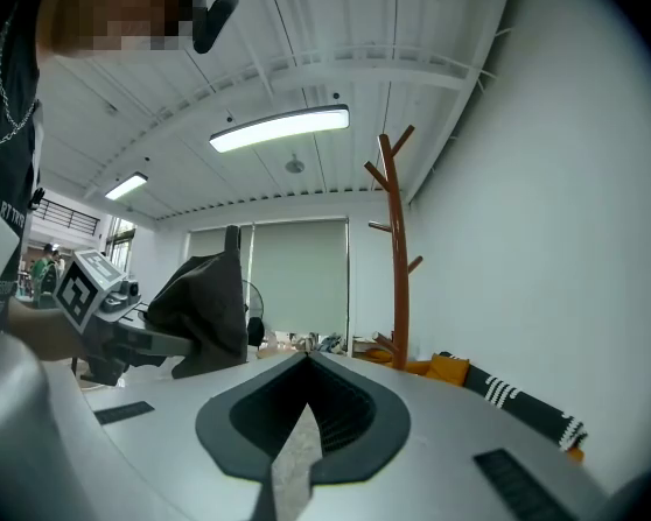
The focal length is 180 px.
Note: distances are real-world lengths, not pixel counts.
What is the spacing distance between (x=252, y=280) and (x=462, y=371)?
120.39 inches

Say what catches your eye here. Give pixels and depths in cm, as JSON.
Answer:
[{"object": "short pegs", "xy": [379, 227], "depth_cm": 46.4}]

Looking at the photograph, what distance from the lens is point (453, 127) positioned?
1212 mm

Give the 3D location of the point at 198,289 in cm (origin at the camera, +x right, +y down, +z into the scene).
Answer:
(-14.2, 3.2, 16.9)

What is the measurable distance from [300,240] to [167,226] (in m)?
3.26

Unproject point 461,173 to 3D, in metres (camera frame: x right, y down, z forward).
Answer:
(1.330, -0.851, 1.398)

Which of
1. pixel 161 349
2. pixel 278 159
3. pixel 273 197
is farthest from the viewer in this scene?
pixel 273 197

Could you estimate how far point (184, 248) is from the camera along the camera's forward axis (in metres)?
3.11

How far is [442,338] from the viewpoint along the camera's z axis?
1.69 metres

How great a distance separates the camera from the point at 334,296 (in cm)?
267.6

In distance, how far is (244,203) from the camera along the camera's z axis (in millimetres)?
2959

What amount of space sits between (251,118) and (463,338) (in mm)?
2898

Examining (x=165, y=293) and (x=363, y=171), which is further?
(x=363, y=171)

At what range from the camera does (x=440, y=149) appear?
59.48 inches

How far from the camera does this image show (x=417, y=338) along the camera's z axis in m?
2.19

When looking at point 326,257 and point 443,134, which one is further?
point 326,257

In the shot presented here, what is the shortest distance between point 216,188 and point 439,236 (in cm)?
327.9

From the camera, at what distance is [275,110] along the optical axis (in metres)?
1.31
